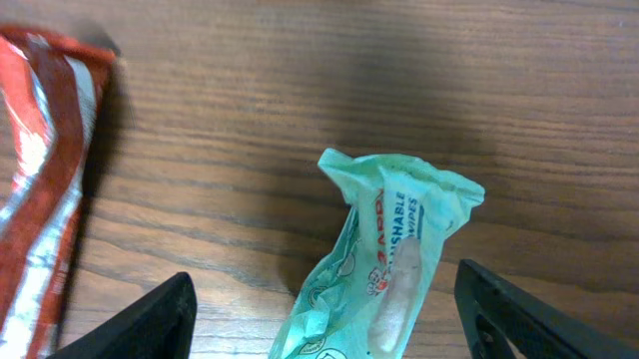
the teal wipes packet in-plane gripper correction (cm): right: 1.4, down: 3.0
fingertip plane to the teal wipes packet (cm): 1.9
